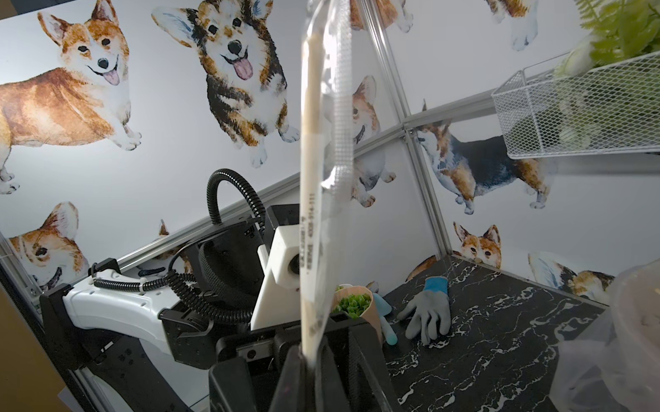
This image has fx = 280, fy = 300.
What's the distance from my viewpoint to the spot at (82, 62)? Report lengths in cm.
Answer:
57.9 cm
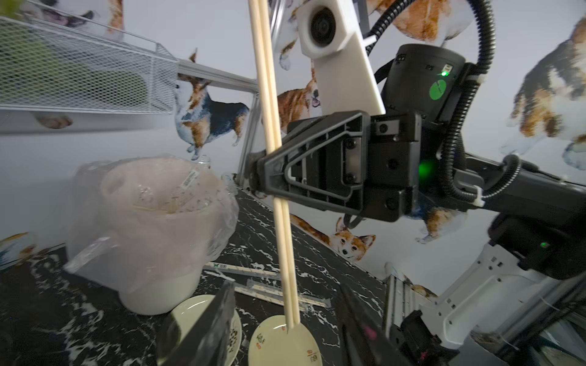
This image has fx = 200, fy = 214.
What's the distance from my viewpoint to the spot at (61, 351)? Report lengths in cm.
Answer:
32.7 cm
